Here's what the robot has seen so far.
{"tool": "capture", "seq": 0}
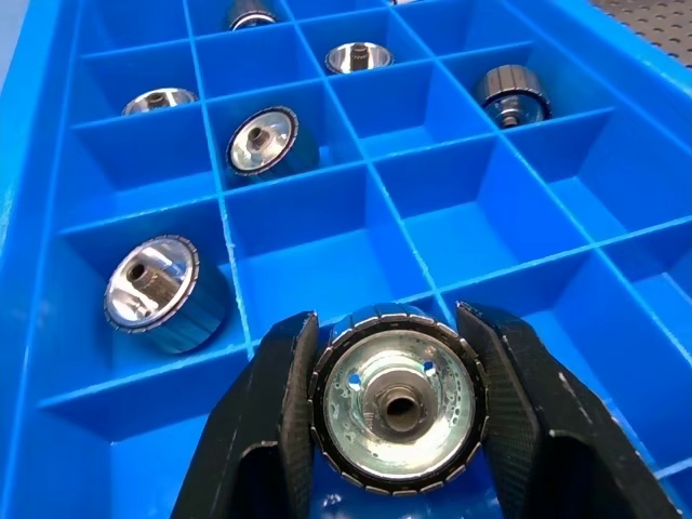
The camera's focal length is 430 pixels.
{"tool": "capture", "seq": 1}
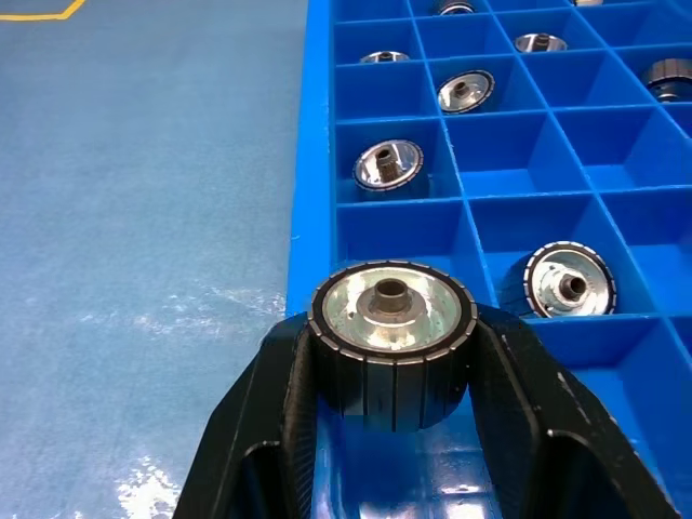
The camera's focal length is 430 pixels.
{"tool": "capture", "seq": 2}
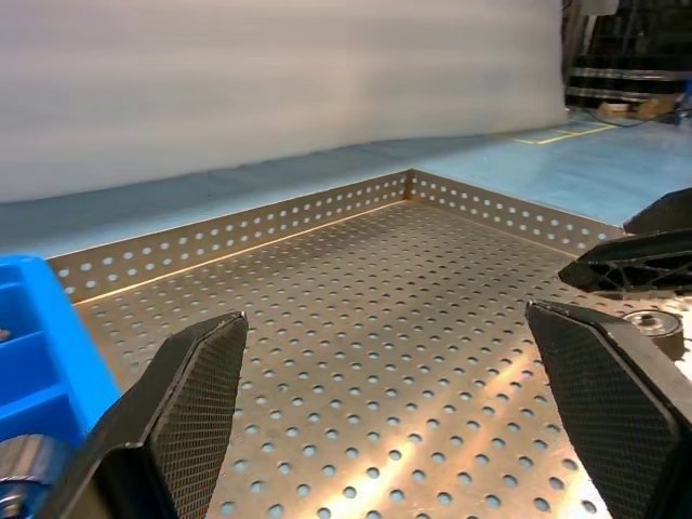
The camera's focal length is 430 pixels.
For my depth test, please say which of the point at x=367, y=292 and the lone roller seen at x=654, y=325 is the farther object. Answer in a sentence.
The point at x=367, y=292 is more distant.
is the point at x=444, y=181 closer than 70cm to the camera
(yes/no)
yes
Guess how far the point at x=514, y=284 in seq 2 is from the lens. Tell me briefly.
Roughly 35cm.
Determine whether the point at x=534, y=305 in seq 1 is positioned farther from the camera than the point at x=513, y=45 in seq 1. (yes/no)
no
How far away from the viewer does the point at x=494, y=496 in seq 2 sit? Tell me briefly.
Roughly 19cm.
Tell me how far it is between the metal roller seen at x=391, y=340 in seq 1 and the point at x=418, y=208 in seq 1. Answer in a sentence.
The distance is about 9cm.
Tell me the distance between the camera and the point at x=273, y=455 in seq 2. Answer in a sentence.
It's 20cm away.
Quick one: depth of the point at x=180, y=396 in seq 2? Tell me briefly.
Looks like 7cm.
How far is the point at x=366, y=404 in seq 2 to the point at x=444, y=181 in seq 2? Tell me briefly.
32cm or so.
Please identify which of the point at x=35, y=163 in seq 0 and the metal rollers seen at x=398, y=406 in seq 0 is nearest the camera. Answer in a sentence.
The metal rollers seen at x=398, y=406 in seq 0 is closest.
